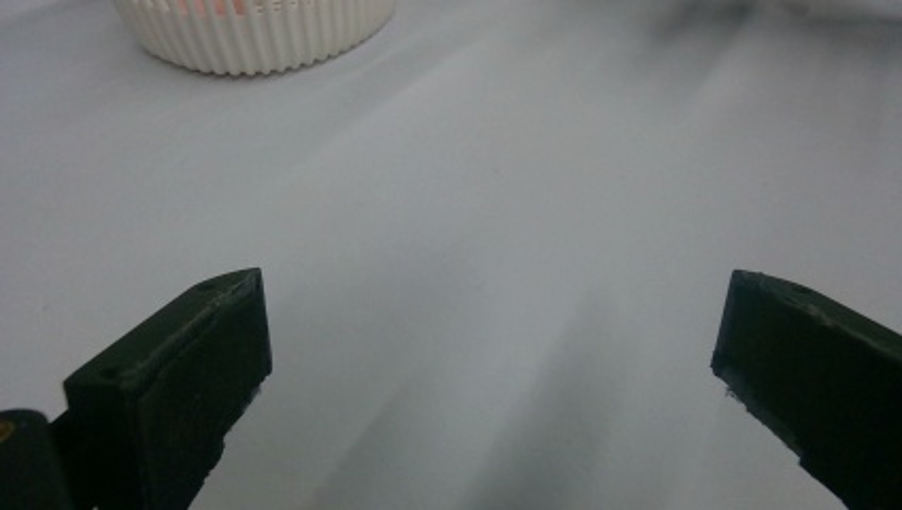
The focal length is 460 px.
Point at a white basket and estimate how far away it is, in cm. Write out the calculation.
Position in the image: (213, 37)
Edges: (137, 37), (366, 37)
Size in pixels = 366 − 137 = 229 px
True size ≈ 11.0 cm
Depth = focal length × true size / size in pixels = 460 × 11.0 / 229 = 22.1 cm
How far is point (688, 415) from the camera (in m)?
0.139
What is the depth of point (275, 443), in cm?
12.6
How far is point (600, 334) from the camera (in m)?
0.154
